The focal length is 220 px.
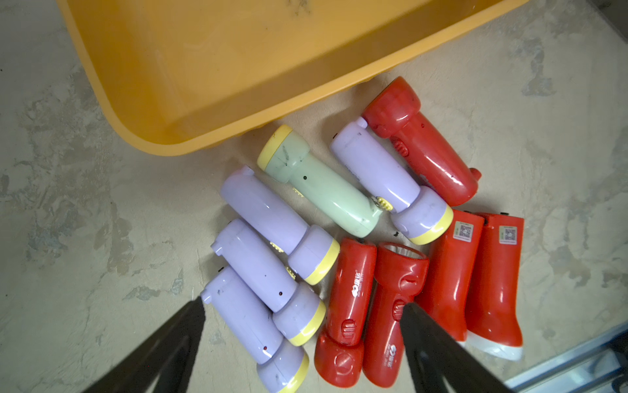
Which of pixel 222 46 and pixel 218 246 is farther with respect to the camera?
pixel 222 46

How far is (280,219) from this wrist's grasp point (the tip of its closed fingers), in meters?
0.11

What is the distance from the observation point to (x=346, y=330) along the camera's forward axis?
0.20 metres

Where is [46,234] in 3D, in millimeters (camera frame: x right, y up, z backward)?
(-281, -45, -238)

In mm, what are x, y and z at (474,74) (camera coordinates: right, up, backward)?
(171, 109, -220)

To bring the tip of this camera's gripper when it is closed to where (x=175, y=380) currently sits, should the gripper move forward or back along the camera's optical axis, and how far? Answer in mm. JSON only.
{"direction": "back", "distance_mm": 18}

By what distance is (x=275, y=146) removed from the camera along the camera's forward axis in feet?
0.60

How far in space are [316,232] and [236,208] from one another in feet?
0.25

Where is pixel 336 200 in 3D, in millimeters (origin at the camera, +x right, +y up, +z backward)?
(27, -8, -194)

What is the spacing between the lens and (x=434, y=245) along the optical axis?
20.9cm

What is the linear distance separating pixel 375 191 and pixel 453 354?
0.14 metres

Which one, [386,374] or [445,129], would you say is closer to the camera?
[386,374]

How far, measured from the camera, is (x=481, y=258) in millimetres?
201

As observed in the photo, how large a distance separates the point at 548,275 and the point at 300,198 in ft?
0.88

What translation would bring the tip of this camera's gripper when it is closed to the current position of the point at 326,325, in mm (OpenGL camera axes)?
(21, -71, -118)

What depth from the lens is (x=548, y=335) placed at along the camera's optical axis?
0.752 ft

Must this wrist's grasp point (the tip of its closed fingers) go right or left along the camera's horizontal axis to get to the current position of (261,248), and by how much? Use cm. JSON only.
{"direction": "left", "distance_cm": 4.0}

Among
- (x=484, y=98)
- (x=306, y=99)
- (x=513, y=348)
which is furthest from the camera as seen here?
(x=484, y=98)

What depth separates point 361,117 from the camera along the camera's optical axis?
0.659 feet

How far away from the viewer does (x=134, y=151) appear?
232 mm

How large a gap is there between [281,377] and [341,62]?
28.1 centimetres

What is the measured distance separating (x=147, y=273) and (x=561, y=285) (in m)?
0.43

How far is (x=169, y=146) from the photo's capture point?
15.4cm

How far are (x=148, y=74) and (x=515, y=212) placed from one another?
39.1 cm

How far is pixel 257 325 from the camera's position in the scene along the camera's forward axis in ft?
0.66

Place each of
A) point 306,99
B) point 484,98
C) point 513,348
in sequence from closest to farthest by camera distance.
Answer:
point 306,99, point 513,348, point 484,98

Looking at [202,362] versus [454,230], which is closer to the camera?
[454,230]
